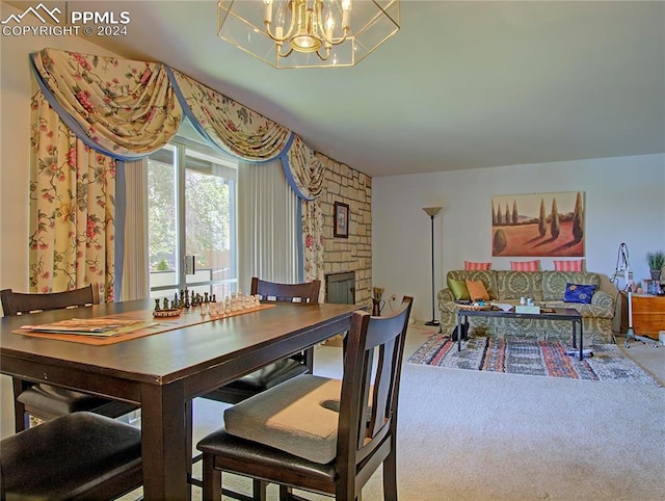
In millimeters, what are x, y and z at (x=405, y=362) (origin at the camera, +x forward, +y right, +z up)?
(3816, 678, -1034)

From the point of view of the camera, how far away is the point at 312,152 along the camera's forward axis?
4590 mm

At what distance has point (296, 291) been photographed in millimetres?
2154

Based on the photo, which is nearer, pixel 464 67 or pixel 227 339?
pixel 227 339

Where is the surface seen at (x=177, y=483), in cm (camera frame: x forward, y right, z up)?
(86, -32, -49)

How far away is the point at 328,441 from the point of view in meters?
1.04

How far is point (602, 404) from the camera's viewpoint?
2.75 meters

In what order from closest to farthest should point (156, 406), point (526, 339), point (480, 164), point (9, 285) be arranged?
point (156, 406)
point (9, 285)
point (526, 339)
point (480, 164)

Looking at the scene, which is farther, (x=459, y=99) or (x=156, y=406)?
(x=459, y=99)

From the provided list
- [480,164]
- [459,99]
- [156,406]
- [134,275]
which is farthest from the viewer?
[480,164]

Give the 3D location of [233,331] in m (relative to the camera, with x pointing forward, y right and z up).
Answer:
(1.26, -0.30, -0.25)

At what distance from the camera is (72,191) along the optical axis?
2.11 meters

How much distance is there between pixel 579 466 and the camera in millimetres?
1976

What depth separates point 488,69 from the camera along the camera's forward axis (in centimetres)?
268

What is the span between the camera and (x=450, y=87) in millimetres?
2992

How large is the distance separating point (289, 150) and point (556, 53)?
2.32 meters

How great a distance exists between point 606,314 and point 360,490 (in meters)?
4.50

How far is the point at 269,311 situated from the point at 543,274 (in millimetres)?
4711

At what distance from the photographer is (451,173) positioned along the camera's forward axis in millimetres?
6105

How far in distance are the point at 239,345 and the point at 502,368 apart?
3196mm

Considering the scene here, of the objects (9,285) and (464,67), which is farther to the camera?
(464,67)

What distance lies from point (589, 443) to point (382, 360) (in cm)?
179

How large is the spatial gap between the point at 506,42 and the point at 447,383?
2.40 m
